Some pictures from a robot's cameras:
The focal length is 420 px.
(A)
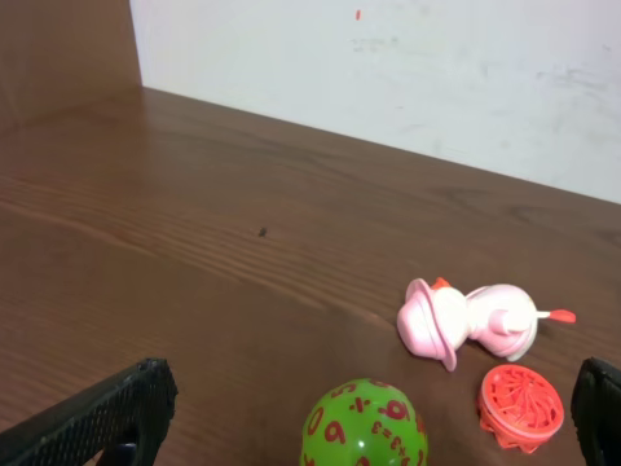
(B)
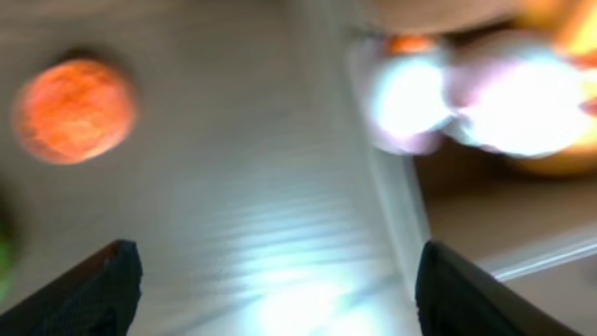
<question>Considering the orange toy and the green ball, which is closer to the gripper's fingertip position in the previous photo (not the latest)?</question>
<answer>The green ball.</answer>
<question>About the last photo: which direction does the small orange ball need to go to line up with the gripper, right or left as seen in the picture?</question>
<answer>Right.</answer>
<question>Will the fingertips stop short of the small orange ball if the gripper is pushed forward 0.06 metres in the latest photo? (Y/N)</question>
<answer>Y.</answer>
